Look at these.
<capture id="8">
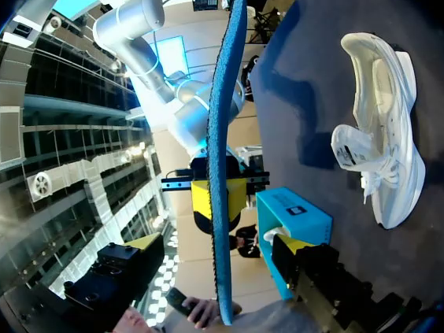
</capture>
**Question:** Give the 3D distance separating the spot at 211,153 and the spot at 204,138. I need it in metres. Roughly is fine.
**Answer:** 0.3 meters.

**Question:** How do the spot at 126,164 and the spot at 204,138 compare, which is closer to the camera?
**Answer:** The spot at 204,138.

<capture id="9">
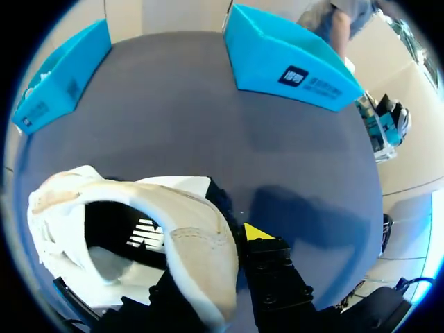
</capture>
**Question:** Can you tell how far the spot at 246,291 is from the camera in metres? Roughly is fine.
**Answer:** 0.2 meters.

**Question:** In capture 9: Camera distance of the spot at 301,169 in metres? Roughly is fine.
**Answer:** 0.3 meters.

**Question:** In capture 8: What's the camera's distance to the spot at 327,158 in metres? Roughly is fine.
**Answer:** 0.4 meters.

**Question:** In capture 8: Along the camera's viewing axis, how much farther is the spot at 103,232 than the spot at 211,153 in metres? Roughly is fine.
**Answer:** 3.5 meters.

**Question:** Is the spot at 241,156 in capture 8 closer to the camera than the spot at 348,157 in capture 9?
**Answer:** No.

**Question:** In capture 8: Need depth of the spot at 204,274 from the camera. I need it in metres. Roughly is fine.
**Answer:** 2.0 meters.

